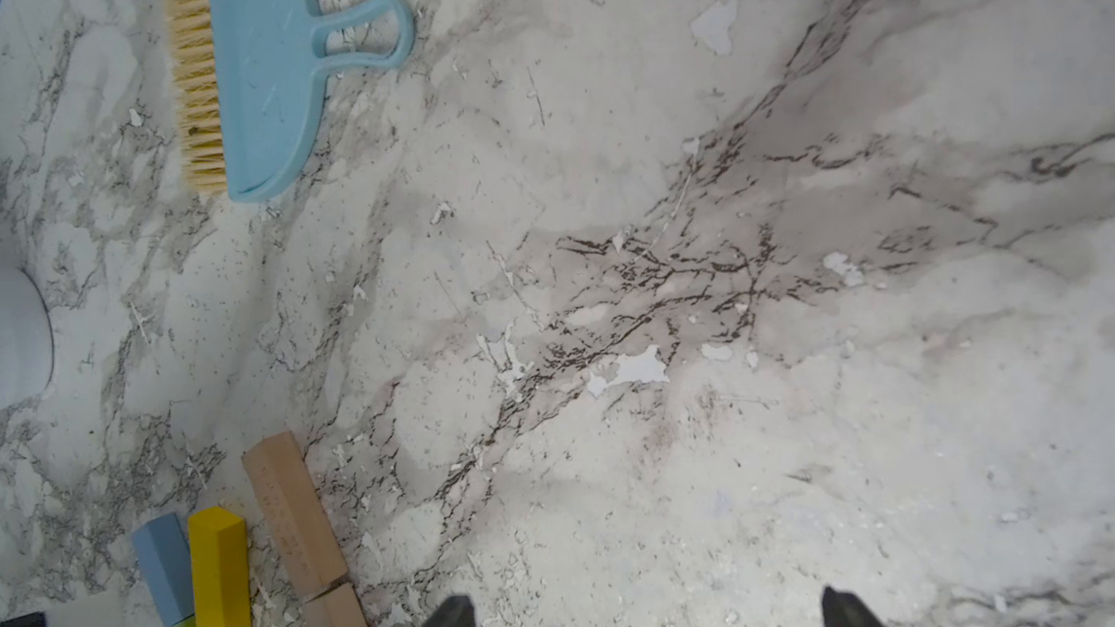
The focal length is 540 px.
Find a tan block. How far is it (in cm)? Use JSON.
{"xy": [273, 462], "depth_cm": 26.7}
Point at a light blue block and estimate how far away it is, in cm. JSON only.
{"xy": [161, 545], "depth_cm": 32.8}
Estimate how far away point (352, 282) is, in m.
0.248
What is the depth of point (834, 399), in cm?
16.6
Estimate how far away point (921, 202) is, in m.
0.150
